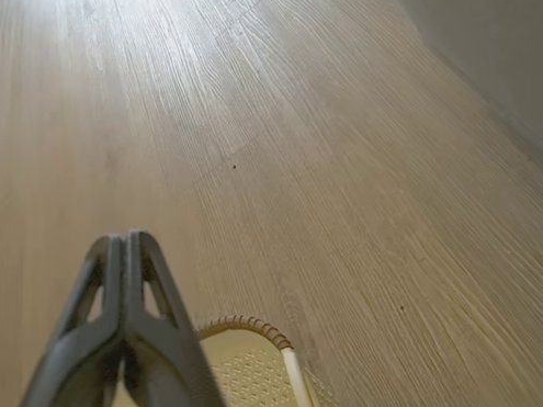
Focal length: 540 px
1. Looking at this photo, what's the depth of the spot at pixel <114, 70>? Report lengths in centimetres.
120.3
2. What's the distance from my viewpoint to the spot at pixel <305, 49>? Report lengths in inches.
33.7
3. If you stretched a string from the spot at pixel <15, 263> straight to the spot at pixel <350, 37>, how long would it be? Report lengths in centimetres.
75.9
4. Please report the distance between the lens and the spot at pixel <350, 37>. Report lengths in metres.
0.813
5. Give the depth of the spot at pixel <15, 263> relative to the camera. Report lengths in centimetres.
104.0
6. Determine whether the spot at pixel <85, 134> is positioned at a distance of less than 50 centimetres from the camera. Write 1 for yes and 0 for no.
0
